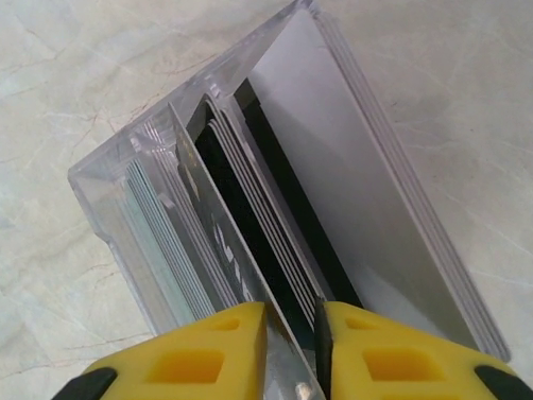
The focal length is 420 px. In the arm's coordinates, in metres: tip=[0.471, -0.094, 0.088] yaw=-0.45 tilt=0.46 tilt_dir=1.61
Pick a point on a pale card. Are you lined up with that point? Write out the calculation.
Pale card: at (293, 382)
Going straight down, the gripper lands at: (304, 301)
Error right in the image ≈ -0.002 m
Error up in the image ≈ -0.019 m
Image right, in the arm's axes = (cos(yaw), sin(yaw)) = (cos(-0.45), sin(-0.45)) = (0.900, -0.435)
Image up, in the arm's axes = (-sin(yaw), cos(yaw)) = (0.435, 0.900)
Move = error right × image right + error up × image up = -0.002 × (0.900, -0.435) + (-0.019) × (0.435, 0.900) = (-0.010, -0.016) m
New position = tip + move = (0.471, -0.094) + (-0.010, -0.016) = (0.461, -0.110) m
Distance to move = √((-0.010)² + (-0.016)²) = 0.019 m
Lined up (within 0.02 m)? 0.019 < 0.02, so yes
